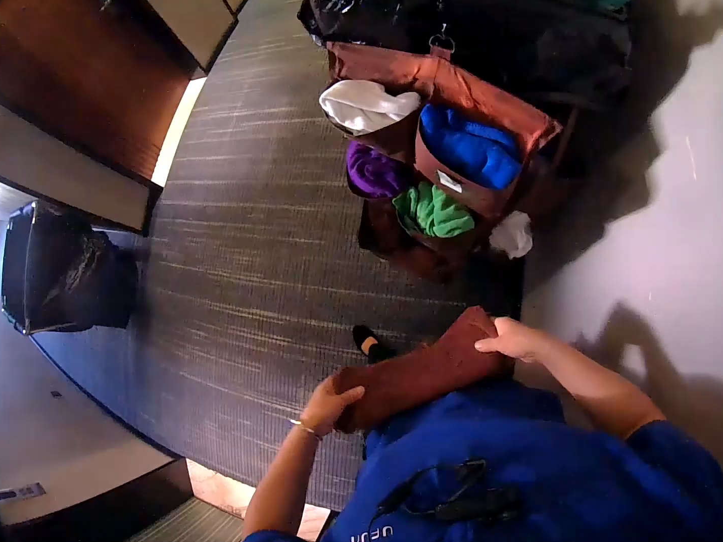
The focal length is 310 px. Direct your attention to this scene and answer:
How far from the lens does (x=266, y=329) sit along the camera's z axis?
1.348 meters

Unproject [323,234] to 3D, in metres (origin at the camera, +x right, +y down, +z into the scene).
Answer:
(-0.173, -0.162, 1.381)

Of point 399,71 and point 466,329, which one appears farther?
point 466,329

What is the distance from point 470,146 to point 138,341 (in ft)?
6.073

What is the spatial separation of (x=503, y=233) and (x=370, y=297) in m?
0.678

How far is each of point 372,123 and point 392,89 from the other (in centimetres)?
7.2

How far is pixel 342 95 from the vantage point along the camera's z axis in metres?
0.421

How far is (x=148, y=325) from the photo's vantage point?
4.593 feet

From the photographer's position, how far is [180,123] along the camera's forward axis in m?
1.594

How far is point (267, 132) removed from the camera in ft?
4.822

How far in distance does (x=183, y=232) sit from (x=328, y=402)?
4.802 ft

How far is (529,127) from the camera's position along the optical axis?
35.8cm

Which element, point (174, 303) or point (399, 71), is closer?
point (399, 71)

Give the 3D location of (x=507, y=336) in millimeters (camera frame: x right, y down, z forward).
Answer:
(216, 100, 423)

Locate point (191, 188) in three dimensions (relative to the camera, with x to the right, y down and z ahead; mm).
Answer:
(-969, -446, 1515)

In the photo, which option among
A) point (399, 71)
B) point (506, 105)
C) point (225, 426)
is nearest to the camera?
point (506, 105)

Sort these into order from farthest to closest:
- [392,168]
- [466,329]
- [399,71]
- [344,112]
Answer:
[392,168]
[466,329]
[344,112]
[399,71]

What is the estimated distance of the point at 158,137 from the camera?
1554 millimetres

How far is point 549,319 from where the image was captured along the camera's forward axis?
0.804m

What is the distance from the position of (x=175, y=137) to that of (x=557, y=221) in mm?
2071

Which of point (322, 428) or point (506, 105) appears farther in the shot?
point (322, 428)

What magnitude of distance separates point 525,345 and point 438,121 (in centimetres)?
34.9

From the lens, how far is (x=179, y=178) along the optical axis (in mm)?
1540
